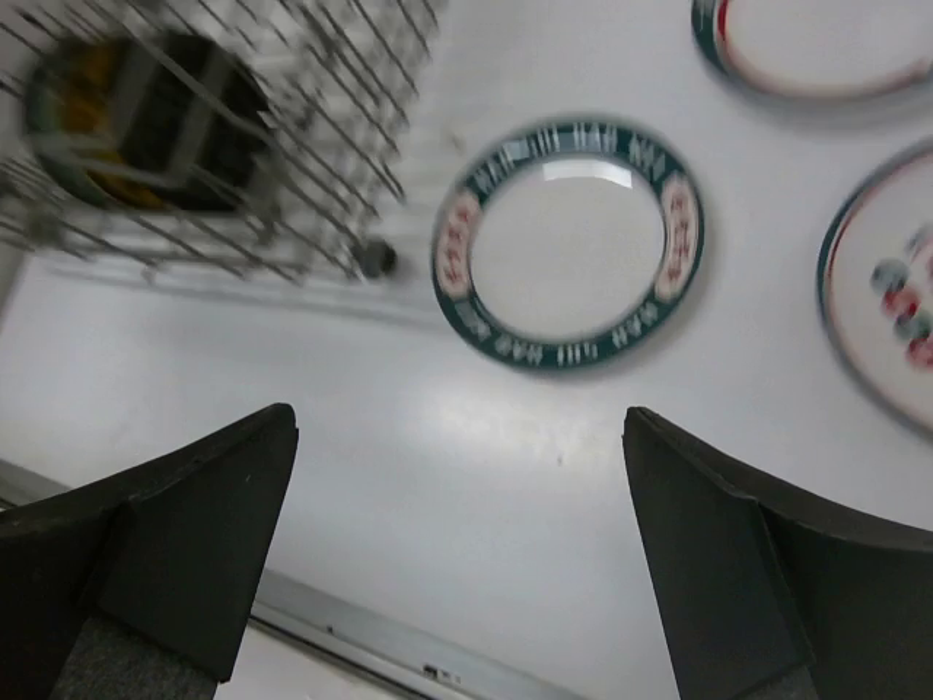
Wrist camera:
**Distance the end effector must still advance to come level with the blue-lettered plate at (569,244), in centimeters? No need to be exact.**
25 cm.

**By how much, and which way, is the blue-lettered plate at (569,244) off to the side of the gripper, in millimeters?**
Right by 71 mm.

